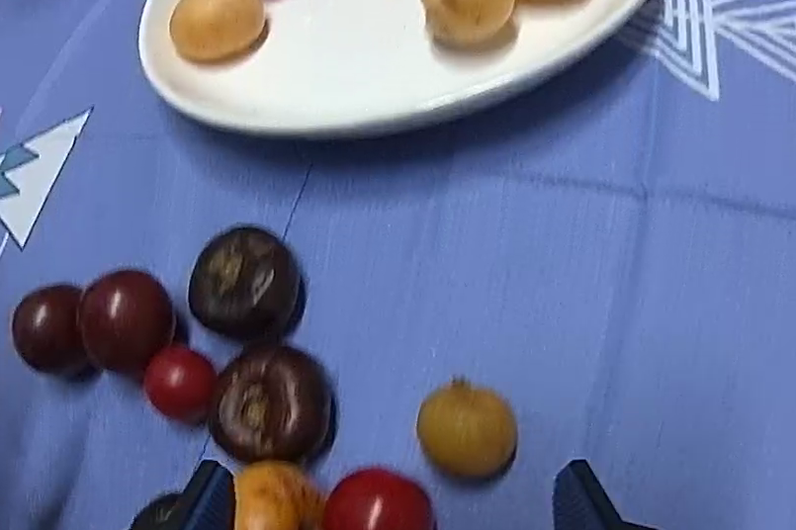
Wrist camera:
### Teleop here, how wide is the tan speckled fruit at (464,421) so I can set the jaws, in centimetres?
Roughly 2.9 cm.

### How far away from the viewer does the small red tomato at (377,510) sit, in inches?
About 6.2 in.

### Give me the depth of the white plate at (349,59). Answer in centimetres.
Somewhere near 24.7 cm.

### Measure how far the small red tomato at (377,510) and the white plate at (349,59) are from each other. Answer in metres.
That's roughly 0.188 m.

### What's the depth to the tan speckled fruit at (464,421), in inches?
The camera is 6.5 in from the tan speckled fruit at (464,421).

